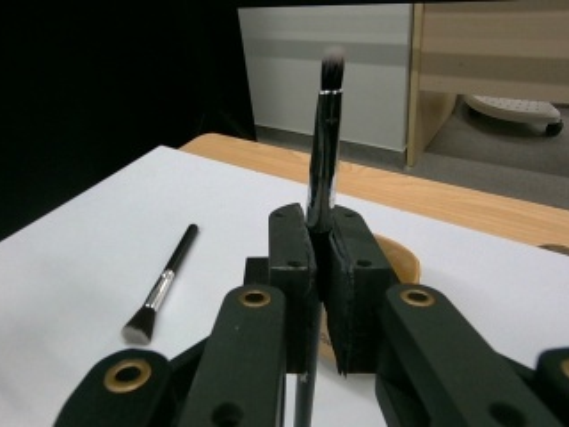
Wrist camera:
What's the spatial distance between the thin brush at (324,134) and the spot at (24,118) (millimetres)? 1176 millimetres
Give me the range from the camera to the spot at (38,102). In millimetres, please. 1026 millimetres
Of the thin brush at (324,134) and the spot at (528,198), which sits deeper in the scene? The spot at (528,198)
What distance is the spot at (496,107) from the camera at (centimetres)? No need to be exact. 168 centimetres
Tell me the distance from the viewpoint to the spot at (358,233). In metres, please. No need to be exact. 0.09 metres
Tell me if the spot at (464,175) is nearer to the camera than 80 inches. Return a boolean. True
